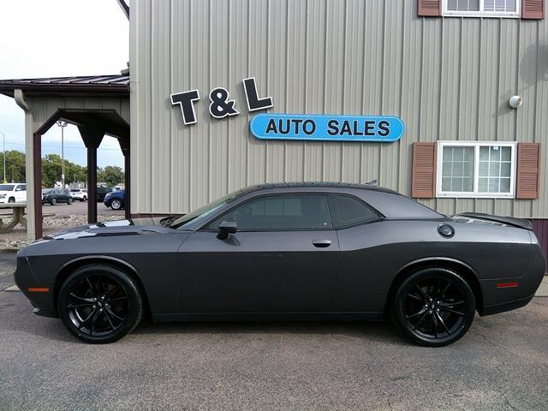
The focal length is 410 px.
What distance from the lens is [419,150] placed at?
7.16 meters

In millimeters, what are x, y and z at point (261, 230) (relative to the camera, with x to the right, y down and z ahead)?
(-117, 237, 3879)

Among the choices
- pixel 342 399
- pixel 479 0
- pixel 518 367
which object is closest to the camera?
pixel 342 399

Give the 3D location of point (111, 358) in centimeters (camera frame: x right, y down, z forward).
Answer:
(-139, 131, 353)

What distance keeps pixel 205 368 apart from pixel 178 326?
1.03 metres

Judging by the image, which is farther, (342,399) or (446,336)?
(446,336)

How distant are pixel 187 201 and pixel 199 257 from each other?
3.64 meters

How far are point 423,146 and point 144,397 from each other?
5.99m

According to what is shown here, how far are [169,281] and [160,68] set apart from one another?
4652mm

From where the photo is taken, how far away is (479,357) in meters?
3.65

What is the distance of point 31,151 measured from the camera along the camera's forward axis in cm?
760

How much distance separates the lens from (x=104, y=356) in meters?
3.56

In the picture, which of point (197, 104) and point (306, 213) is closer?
point (306, 213)

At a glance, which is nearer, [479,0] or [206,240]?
[206,240]

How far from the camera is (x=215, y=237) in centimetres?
382

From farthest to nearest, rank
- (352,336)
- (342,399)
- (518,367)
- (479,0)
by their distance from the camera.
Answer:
(479,0), (352,336), (518,367), (342,399)

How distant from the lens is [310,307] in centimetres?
384

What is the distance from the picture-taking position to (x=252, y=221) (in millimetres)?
3943

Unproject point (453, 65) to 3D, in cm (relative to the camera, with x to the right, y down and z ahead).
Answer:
(310, -242, 714)

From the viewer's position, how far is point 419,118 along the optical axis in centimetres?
720

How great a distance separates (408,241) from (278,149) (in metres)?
3.81

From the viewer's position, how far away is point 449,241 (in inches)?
150

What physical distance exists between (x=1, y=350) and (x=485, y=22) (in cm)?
824
